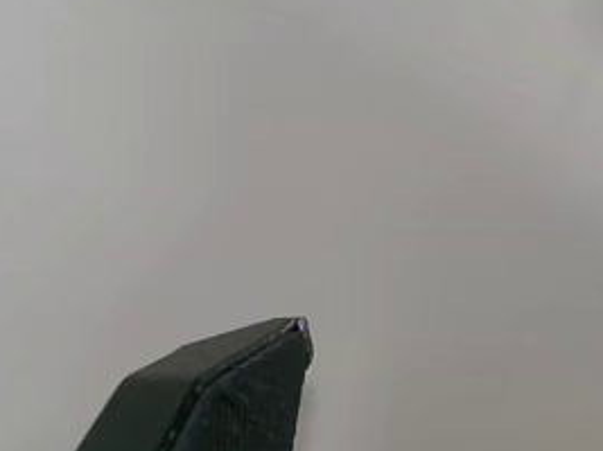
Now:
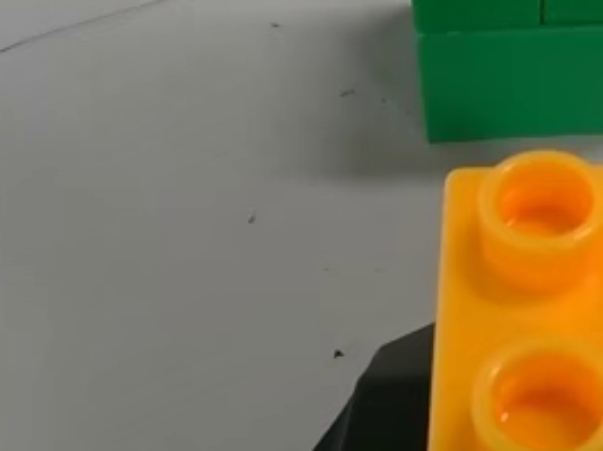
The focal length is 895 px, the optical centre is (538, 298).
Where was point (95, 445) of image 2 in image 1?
[506, 303]
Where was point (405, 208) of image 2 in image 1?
out of view
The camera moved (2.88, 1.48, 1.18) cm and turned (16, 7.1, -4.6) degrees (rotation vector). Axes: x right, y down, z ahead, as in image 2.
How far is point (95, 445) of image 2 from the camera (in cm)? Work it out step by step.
In image 1: (506, 303)
Lens distortion: small
Corrected for the turn = (506, 303) rotated by (-16, -7.1, 4.6) degrees = (379, 554)
Parallax in x = 379 − 95 = 284 px
Pixels from centre = 379 − 538 = -159 px
Depth = (focal length × move right − pixels from centre × move ahead) / parallax = (895 × 2.88 − (-159) × 1.18) / 284 = (2577.6 − (-187.62)) / 284 = 2765.22 / 284 = 9.7 cm
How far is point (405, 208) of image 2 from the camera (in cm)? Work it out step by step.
In image 1: out of view, so can't triangulate
Depth by eye ≈ 11.8 cm
